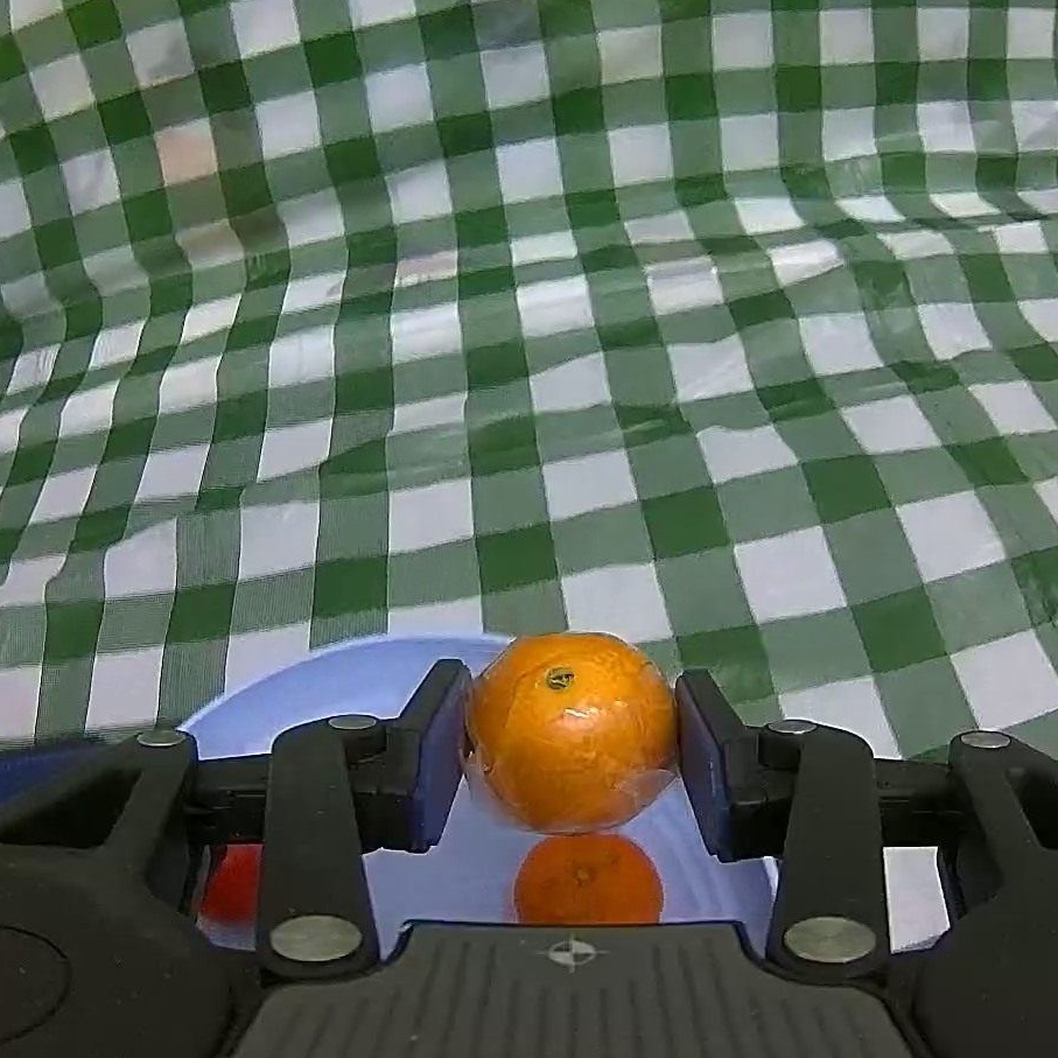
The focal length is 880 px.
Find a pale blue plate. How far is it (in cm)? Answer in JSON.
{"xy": [462, 881], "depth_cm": 22.4}
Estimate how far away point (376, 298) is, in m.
0.430
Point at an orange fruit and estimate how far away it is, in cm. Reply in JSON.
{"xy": [572, 722], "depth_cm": 12.3}
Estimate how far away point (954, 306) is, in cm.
37.9
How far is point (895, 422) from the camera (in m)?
0.331
